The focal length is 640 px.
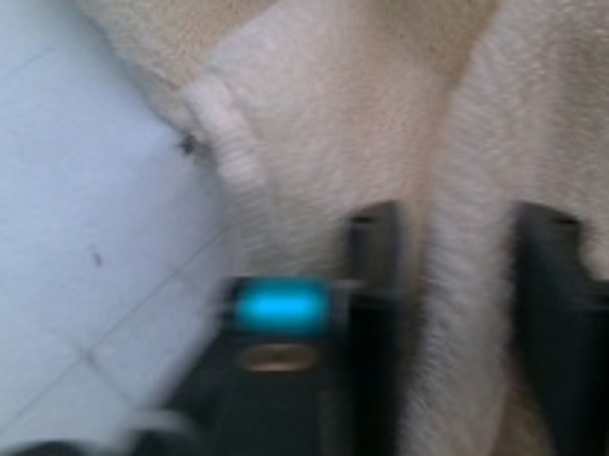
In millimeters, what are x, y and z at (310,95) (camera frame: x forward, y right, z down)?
(104, 1, -21)

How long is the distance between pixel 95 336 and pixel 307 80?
0.055m

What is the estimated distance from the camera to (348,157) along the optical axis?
0.102 meters

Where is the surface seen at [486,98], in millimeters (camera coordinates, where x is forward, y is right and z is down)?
(103, 30, -21)

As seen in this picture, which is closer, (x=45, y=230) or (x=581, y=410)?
(x=581, y=410)

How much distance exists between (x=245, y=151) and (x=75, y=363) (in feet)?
0.149

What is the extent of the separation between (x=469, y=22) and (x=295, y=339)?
0.070 metres

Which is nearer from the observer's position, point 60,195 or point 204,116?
point 204,116

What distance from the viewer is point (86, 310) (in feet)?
0.376

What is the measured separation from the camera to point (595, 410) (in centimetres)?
7.1

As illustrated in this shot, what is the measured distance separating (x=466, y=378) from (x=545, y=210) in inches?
1.10

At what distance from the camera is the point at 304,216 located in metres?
0.097

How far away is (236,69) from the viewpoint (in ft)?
0.344

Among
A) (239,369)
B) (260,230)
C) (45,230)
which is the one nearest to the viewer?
(239,369)

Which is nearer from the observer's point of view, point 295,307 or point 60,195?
point 295,307

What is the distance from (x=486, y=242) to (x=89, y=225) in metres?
0.071

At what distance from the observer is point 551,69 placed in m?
0.103

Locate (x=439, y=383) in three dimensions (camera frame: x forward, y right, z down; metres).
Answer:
(0.086, 0.019, 0.021)

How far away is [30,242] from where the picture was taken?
121 mm

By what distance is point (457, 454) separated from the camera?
3.26 inches

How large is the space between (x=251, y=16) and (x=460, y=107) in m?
0.043

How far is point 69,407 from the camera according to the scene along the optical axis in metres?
0.108

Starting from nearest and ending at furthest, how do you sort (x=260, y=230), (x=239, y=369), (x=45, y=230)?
(x=239, y=369) → (x=260, y=230) → (x=45, y=230)
